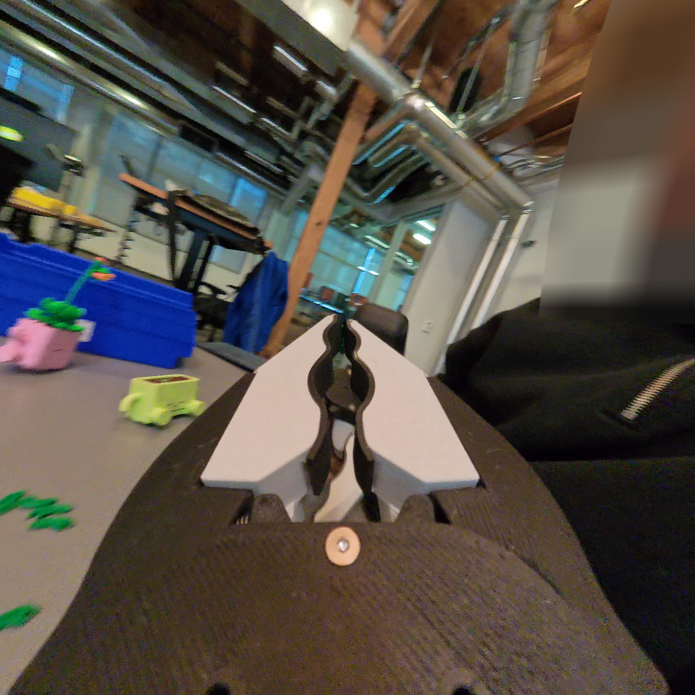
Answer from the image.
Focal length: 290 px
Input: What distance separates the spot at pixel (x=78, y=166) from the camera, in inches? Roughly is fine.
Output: 112 inches.
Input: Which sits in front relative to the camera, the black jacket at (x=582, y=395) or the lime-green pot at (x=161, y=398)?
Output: The black jacket.
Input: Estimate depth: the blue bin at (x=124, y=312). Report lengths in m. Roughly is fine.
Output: 0.41 metres.
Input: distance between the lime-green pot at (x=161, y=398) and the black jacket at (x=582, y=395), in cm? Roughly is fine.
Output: 41 centimetres.
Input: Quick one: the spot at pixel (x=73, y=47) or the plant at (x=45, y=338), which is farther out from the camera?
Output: The spot at pixel (x=73, y=47).
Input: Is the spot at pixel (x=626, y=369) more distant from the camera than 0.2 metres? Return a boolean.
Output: True
